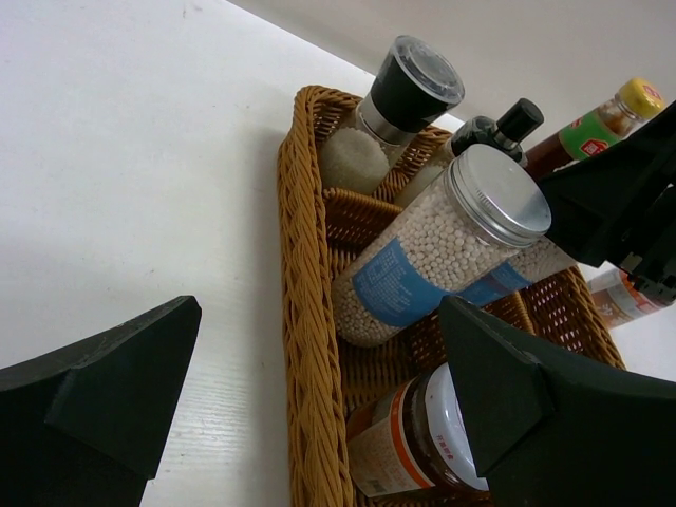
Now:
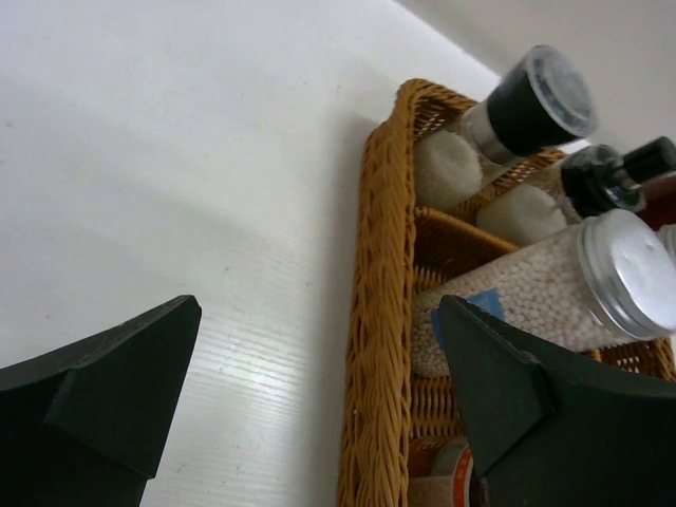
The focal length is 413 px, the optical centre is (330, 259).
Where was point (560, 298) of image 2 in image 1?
[445, 226]
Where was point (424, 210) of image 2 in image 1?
[331, 191]
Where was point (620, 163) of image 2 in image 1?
[496, 127]
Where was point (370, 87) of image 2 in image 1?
[278, 105]
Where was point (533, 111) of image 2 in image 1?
[406, 87]
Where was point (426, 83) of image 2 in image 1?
[321, 89]
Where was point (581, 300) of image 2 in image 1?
[463, 225]
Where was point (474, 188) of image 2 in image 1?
[382, 173]
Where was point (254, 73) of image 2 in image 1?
[162, 101]
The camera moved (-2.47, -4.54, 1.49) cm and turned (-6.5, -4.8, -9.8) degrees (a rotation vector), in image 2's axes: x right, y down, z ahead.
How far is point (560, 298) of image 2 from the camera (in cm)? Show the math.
Match in image 1: (445, 226)
Lens distortion: small
Corrected for the turn = (445, 226) rotated by (6.5, 4.8, 9.8) degrees = (493, 201)
Parallax in y = 201 − 298 = -97 px
Pixels from centre = 201 − 259 = -58 px
Depth = (focal length × move down − pixels from centre × move ahead) ÷ parallax = (413 × (-4.54) − (-58) × 1.49) ÷ (-97) = (-1875.02 − (-86.42)) ÷ (-97) = -1788.6 ÷ (-97) = 18.4 cm
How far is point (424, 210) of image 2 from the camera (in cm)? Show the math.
Match in image 1: (331, 191)
Lens distortion: small
Corrected for the turn = (331, 191) rotated by (6.5, 4.8, 9.8) degrees = (382, 146)
Parallax in y = 146 − 210 = -64 px
Pixels from centre = 146 − 259 = -113 px
Depth = (focal length × move down − pixels from centre × move ahead) ÷ parallax = (413 × (-4.54) − (-113) × 1.49) ÷ (-64) = (-1875.02 − (-168.37)) ÷ (-64) = -1706.65 ÷ (-64) = 26.7 cm
